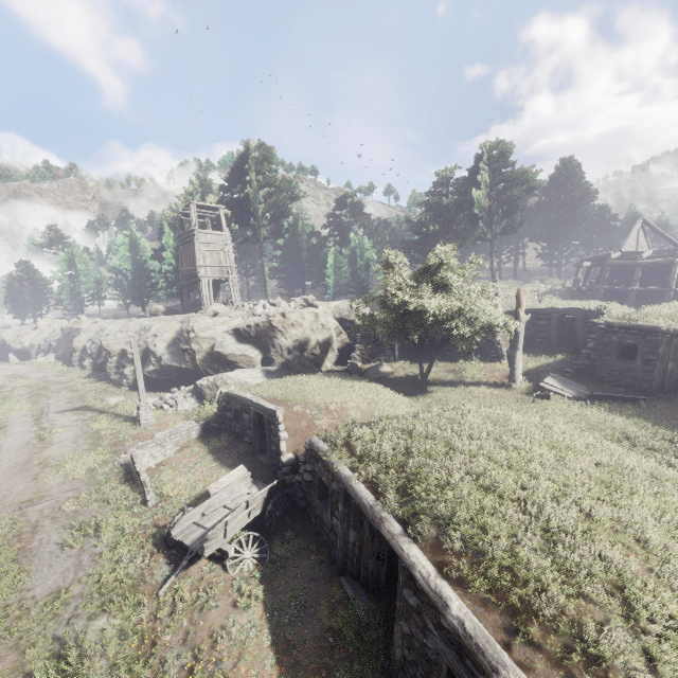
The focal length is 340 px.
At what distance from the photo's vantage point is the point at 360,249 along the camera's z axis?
3850 centimetres

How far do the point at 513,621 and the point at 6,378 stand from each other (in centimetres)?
3824

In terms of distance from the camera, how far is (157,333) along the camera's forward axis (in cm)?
2395

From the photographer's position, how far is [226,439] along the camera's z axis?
15.7 metres

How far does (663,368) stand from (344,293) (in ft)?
84.1

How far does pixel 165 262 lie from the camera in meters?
35.0

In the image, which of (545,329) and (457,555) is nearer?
(457,555)

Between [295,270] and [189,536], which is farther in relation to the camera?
[295,270]

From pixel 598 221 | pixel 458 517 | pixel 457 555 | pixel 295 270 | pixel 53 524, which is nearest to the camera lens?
pixel 457 555

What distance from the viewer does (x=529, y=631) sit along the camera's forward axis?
4.50 meters

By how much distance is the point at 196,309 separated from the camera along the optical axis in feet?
92.6

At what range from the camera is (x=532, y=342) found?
69.3ft

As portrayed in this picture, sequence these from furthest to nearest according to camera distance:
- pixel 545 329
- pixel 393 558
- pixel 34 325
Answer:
1. pixel 34 325
2. pixel 545 329
3. pixel 393 558

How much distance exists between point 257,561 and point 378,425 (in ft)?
16.4

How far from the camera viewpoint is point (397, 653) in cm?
643

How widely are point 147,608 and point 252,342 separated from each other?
14.6 m

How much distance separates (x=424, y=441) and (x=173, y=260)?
36.1 m

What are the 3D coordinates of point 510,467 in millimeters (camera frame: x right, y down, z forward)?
(3803, 2861, 7535)

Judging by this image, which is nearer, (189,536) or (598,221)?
(189,536)

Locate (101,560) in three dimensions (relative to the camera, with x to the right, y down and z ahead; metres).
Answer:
(-6.54, 6.10, 9.32)

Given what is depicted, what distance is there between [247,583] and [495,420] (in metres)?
8.09

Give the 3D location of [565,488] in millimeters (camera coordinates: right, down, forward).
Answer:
(4571, 3030, 6852)

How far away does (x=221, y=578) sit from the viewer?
888 cm
